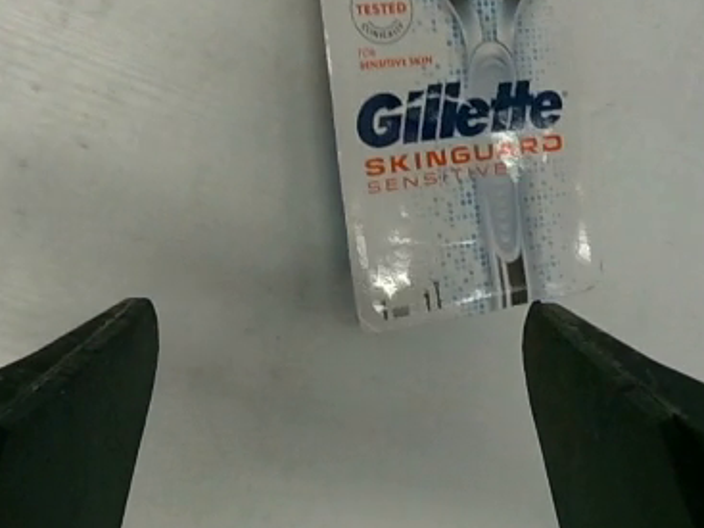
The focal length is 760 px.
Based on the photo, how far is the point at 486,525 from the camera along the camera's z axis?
0.334m

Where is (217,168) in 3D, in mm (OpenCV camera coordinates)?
(-48, -34, 265)

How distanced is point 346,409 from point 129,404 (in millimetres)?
175

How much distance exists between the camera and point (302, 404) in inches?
11.55

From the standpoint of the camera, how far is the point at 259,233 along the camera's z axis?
0.275 m

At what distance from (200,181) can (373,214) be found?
0.203 ft

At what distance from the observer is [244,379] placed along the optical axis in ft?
0.930

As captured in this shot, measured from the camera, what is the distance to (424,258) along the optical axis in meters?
0.277

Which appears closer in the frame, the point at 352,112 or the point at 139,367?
the point at 139,367

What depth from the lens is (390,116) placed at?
0.263 meters

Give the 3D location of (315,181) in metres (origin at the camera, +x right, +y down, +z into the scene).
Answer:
(-0.014, -0.031, 0.279)

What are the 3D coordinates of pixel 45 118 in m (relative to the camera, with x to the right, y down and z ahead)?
(-0.101, -0.048, 0.242)

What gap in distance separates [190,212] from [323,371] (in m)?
0.080

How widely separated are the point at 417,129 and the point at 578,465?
17.1 centimetres

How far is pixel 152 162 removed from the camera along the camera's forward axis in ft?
0.844

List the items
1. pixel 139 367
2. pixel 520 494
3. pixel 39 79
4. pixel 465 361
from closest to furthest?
pixel 139 367, pixel 39 79, pixel 465 361, pixel 520 494

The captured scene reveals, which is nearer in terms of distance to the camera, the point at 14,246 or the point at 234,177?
the point at 14,246

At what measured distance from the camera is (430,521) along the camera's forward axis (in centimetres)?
32.4

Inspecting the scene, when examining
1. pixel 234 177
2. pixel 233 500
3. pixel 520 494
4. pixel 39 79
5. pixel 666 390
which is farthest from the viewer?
pixel 520 494

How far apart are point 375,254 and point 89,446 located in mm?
167

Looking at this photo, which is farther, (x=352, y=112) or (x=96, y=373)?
(x=352, y=112)

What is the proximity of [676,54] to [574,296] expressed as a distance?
0.116 meters

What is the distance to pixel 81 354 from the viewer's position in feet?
0.365
